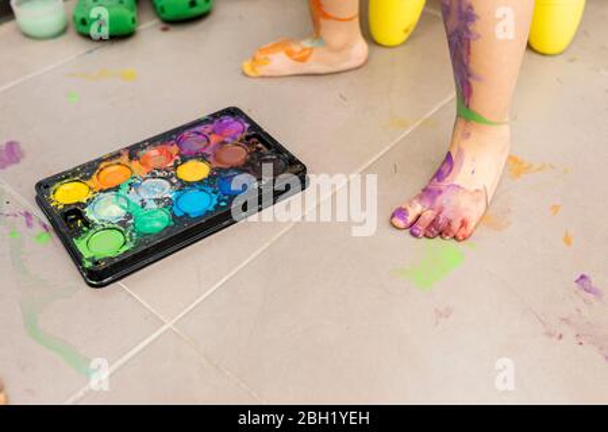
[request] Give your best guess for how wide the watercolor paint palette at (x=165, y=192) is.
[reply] Close to 0.097 meters.
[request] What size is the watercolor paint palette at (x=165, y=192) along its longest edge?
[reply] About 0.210 meters, I think.
